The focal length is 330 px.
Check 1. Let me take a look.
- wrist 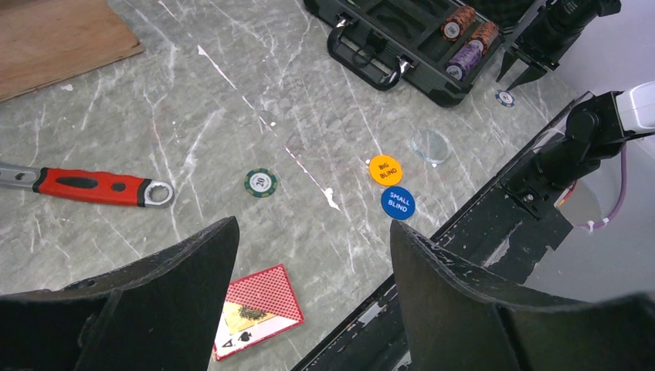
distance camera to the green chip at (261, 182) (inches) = 16.5
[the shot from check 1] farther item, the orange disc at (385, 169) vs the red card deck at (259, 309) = orange disc
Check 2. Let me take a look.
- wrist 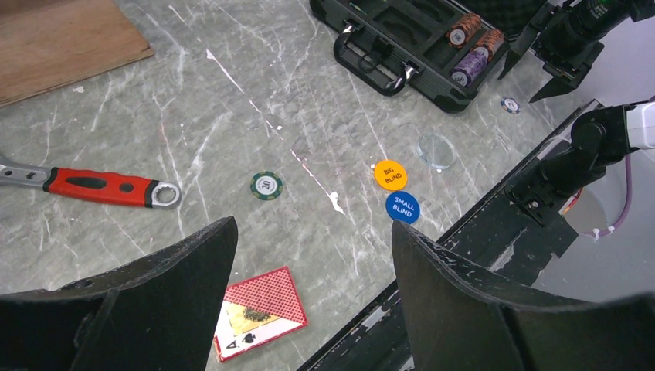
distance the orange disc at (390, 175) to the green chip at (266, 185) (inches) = 6.8
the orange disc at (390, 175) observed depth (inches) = 18.6
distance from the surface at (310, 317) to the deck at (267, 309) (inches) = 2.1
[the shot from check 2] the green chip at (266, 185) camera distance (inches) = 16.6
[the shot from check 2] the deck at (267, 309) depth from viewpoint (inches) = 13.2
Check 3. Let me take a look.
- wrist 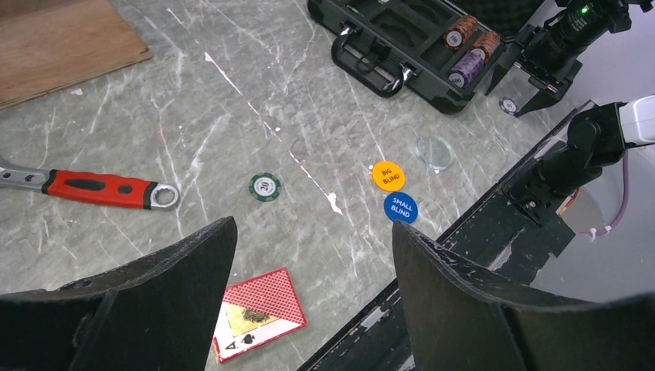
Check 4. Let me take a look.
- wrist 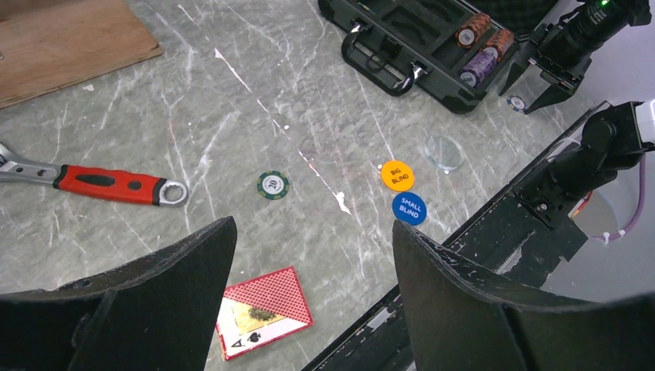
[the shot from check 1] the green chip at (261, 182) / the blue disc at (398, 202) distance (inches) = 7.2
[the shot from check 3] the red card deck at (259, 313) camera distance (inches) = 13.1
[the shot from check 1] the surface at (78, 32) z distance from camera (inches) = 17.5
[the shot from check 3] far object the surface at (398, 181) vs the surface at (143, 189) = surface at (398, 181)
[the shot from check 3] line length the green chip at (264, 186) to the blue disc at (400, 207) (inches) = 7.2
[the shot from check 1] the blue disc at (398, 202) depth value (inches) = 17.8
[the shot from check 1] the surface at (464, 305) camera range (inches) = 2.7
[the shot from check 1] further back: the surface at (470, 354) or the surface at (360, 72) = surface at (360, 72)
